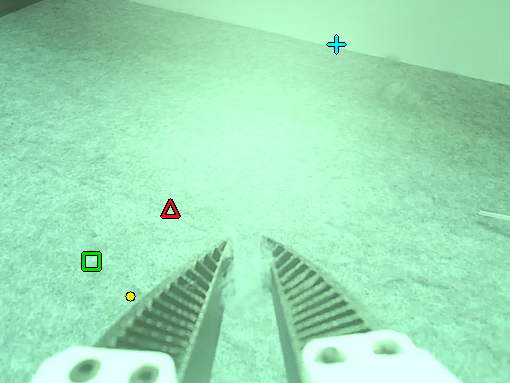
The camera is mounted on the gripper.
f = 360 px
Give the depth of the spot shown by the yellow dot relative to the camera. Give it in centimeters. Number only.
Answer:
20.6
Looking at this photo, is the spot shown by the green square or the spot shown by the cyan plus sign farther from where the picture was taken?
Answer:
spot shown by the cyan plus sign
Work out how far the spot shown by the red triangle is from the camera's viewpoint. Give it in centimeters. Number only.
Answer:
25.2
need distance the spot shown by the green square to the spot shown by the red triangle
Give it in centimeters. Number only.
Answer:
6.0
